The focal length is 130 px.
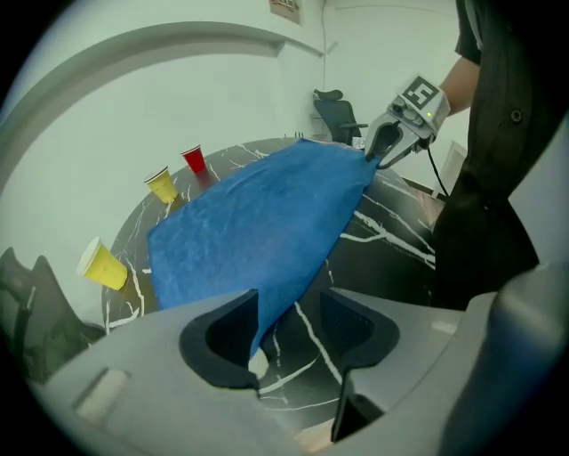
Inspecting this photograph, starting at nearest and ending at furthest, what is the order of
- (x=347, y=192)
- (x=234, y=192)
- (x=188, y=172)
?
1. (x=347, y=192)
2. (x=234, y=192)
3. (x=188, y=172)

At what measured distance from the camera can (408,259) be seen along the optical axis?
129mm

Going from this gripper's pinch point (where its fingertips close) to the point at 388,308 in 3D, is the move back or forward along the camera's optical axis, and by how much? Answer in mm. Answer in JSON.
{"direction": "back", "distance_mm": 57}

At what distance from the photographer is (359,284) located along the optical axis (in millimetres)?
122

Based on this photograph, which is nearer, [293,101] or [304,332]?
[304,332]

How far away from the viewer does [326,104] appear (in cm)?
108.7

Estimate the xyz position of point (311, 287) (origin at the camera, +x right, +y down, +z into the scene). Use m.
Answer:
(0.025, 0.063, 0.128)

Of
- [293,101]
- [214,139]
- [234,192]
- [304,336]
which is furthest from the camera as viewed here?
[293,101]

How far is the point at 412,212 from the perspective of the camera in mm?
177

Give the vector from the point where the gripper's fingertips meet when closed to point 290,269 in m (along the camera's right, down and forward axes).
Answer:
(-0.004, -0.004, 0.034)

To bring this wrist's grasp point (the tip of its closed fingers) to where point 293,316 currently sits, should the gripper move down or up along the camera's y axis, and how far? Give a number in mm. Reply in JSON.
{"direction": "down", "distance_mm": 32}

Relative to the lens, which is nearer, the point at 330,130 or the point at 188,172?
the point at 188,172

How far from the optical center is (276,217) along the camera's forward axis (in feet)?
0.651

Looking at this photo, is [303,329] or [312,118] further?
[312,118]

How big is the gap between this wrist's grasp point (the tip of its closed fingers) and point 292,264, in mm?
38

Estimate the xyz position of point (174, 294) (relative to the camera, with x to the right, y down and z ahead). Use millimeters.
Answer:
(-141, 87, 128)

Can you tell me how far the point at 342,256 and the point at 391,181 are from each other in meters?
0.231

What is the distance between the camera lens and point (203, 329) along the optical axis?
0.136 feet

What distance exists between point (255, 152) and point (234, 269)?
423 mm

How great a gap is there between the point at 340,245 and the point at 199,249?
0.631 ft

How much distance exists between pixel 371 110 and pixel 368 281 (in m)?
1.860

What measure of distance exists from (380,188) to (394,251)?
0.473 ft

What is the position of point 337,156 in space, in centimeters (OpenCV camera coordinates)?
(14.0, -19.1, 33.7)

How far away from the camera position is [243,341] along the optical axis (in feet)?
0.217

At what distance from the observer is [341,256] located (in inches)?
5.77

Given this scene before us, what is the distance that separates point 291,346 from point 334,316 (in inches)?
2.27

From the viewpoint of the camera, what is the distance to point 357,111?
3.875 ft
